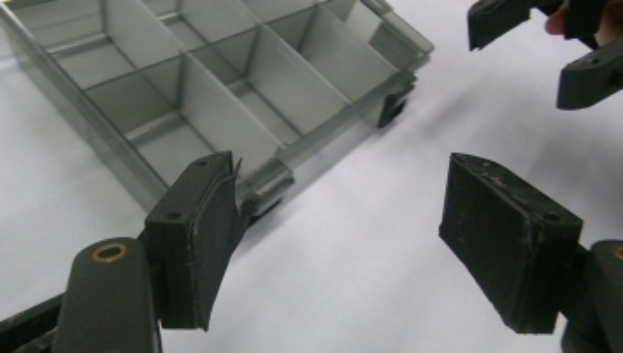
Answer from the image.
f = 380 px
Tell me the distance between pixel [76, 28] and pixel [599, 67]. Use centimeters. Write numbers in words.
twenty-five centimetres
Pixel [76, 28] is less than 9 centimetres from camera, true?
nope
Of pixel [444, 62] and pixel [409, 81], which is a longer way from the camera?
pixel [444, 62]
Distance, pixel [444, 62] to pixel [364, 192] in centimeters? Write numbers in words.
seventeen centimetres
